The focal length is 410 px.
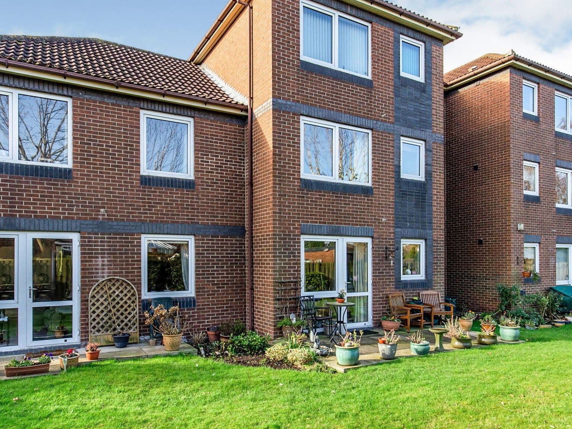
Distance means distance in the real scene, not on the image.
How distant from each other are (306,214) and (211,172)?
2.71 m

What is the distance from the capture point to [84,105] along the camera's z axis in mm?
9575

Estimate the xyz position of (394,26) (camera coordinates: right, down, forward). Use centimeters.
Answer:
(318, -545, 1233)

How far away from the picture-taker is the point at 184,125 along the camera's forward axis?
10.7 meters

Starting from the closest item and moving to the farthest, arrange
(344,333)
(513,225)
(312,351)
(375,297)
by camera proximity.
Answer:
(312,351), (344,333), (375,297), (513,225)

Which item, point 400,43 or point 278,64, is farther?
point 400,43

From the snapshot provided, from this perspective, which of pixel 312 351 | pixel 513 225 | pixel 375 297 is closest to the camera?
pixel 312 351

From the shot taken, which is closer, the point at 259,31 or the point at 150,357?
the point at 150,357

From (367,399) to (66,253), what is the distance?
7045 mm

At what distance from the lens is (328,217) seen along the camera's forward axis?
424 inches

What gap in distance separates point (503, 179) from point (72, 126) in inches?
529

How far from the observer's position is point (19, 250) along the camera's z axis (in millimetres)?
8704

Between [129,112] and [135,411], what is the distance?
6990mm

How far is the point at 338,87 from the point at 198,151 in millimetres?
4064

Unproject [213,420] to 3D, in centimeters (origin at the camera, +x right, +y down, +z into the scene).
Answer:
(-94, 268, 526)

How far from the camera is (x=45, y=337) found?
888cm

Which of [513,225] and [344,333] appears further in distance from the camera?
[513,225]

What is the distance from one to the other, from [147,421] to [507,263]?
12924 mm

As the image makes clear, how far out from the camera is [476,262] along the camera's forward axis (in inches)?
594

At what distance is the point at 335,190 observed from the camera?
10935 mm

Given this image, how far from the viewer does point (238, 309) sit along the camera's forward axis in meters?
10.8

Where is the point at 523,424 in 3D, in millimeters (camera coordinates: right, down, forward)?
(3050, 2695, 5132)

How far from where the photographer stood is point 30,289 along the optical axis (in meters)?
8.72
